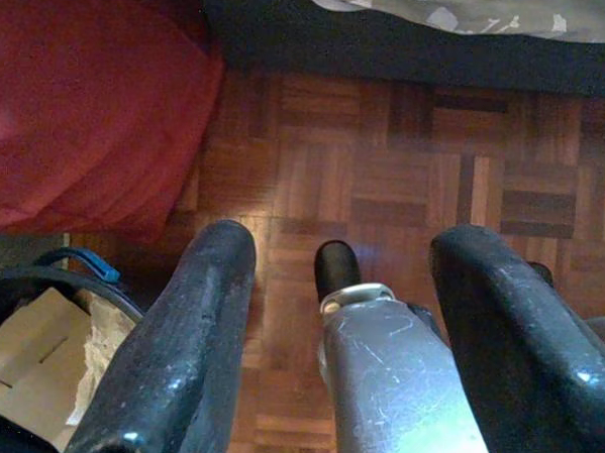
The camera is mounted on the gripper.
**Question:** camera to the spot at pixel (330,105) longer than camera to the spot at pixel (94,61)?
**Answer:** yes

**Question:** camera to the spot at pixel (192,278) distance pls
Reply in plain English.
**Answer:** The camera sees the spot at pixel (192,278) at a depth of 2.8 inches.

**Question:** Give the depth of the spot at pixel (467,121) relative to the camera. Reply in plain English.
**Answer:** The z-distance from the camera to the spot at pixel (467,121) is 27.1 inches.

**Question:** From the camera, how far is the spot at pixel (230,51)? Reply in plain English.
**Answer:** The depth of the spot at pixel (230,51) is 24.1 inches.

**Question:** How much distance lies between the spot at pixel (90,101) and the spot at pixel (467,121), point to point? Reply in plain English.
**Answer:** The actual distance between the spot at pixel (90,101) and the spot at pixel (467,121) is close to 22.6 inches.

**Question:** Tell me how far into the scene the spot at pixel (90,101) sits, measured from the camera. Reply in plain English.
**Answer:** The estimated depth of the spot at pixel (90,101) from the camera is 15.7 inches.

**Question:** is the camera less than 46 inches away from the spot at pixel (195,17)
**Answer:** yes

